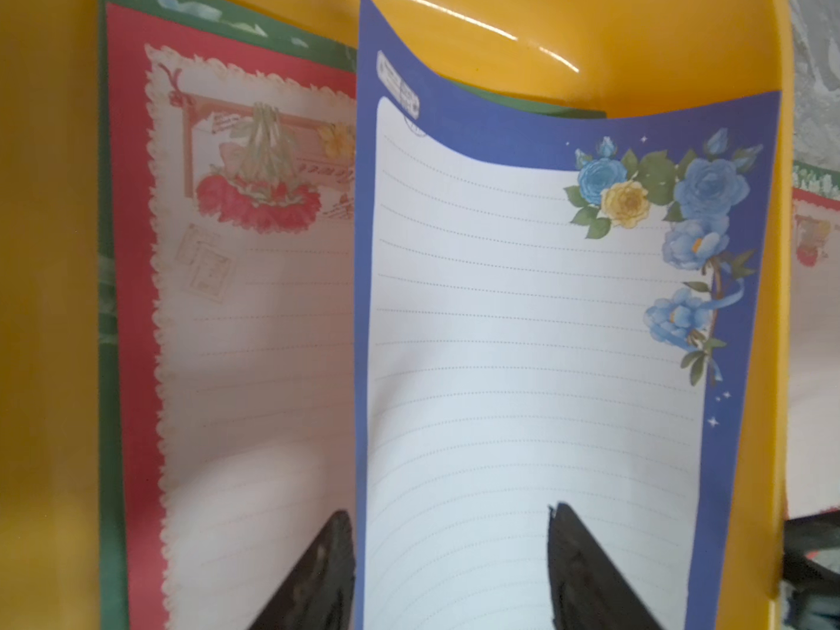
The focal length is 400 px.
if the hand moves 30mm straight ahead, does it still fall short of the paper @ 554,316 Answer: Yes
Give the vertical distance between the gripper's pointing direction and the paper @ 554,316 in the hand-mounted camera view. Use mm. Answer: up by 15
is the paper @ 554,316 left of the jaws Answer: No
